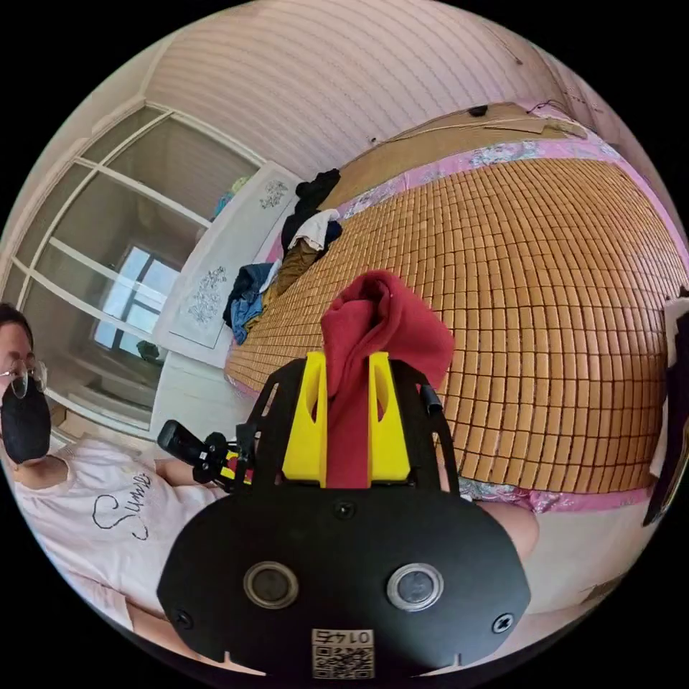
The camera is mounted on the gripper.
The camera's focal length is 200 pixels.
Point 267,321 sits 36.8 inches from the camera.
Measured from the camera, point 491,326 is 11.3 inches away.
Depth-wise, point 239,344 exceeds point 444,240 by 26.3 inches.
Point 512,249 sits 11.3 inches from the camera.
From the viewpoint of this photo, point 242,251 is 49.7 inches away.
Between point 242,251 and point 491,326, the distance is 61.4 inches.
